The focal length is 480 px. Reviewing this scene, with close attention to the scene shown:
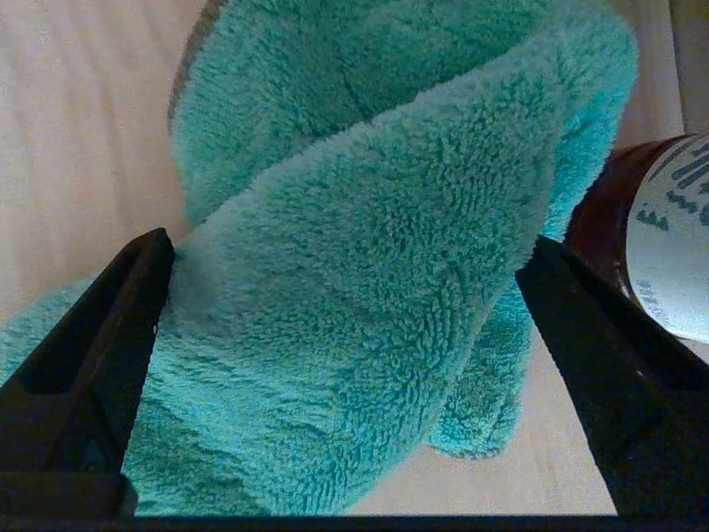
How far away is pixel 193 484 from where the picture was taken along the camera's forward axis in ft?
0.374

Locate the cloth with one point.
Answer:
[354, 295]

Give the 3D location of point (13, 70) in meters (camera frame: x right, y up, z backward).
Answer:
(-0.103, 0.059, -0.133)

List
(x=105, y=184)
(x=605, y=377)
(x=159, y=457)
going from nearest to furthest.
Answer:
(x=605, y=377) → (x=159, y=457) → (x=105, y=184)

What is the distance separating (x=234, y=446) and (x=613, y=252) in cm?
11.9

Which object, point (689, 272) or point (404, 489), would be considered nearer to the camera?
point (689, 272)

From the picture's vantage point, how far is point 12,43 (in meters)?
0.133

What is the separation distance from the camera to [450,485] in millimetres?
180

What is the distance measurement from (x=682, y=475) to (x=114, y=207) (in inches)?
5.95

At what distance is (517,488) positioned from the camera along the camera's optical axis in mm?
189

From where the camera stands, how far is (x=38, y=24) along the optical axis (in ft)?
0.442

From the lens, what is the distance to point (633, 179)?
0.144 metres

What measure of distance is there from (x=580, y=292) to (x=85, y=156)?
14.2 cm

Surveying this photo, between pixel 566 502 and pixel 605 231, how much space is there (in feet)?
0.389

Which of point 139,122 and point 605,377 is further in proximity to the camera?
point 139,122

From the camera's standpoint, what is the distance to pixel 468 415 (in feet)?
0.468

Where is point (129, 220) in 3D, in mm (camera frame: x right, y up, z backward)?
(-72, 15, -145)

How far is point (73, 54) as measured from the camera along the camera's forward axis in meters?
0.138
